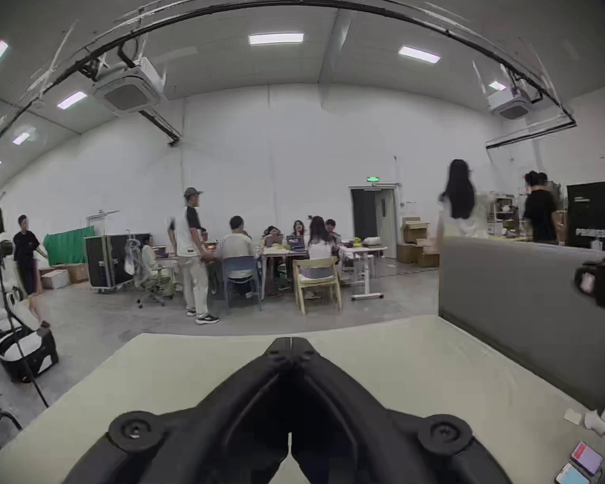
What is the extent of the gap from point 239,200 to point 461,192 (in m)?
5.39

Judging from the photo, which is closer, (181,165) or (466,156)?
(181,165)

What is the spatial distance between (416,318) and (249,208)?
5256 mm

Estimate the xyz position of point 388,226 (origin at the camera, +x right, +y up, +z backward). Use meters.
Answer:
(2.688, 0.483, -6.732)

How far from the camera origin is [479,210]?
48.76 inches

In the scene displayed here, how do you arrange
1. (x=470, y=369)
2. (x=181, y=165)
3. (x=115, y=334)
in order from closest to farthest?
(x=470, y=369) < (x=115, y=334) < (x=181, y=165)

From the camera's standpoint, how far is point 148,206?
552.9 centimetres

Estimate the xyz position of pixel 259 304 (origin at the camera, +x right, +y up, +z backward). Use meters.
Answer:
(-0.619, -0.914, -3.163)

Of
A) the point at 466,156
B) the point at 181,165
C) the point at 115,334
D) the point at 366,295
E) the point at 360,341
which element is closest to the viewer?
the point at 360,341

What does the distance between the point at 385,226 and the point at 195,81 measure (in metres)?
7.20

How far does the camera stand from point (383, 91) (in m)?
6.02

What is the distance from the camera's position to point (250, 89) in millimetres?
5636

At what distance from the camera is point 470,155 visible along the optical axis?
652.3 cm

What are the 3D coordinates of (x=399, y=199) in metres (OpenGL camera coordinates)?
(2.908, 1.259, -6.269)

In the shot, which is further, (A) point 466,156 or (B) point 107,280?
(A) point 466,156

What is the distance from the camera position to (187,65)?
13.144 ft

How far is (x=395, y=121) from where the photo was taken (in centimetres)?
612.8

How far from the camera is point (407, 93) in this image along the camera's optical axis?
240.40 inches

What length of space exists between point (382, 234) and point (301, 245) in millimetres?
4426

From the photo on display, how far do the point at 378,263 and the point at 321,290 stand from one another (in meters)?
2.91

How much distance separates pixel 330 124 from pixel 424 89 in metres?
3.79

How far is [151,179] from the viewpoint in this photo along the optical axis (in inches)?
216.26
